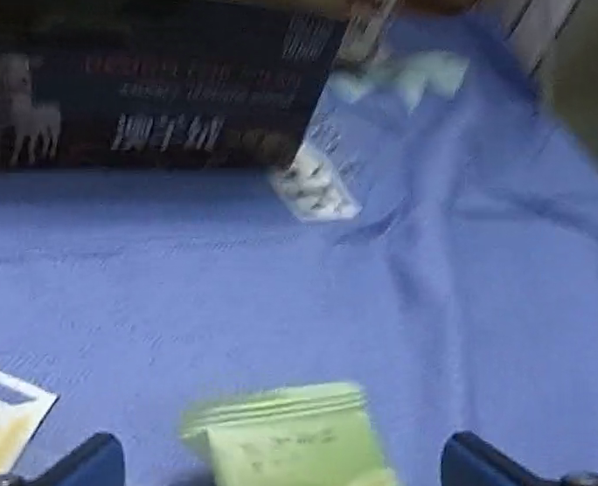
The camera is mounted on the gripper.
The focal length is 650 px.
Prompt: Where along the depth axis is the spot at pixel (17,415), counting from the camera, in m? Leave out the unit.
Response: 0.167

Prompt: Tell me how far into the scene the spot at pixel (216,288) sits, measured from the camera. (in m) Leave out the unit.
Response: 0.239

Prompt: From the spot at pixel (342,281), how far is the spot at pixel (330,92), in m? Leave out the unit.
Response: 0.177

